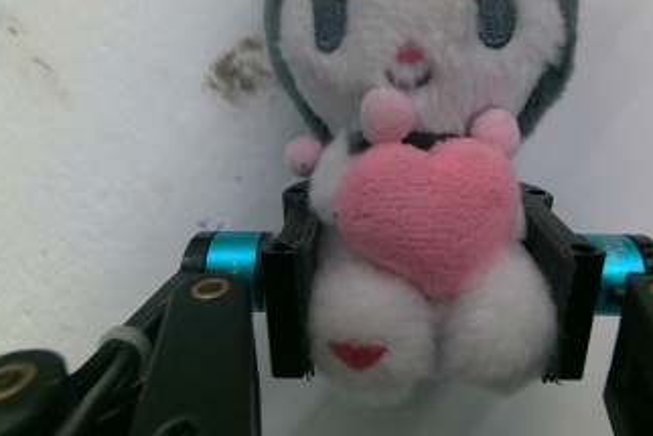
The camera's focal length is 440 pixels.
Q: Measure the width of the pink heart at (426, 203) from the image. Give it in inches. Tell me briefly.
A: Somewhere near 1.2 inches.
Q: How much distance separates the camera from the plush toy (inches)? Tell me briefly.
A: The depth is 3.1 inches.
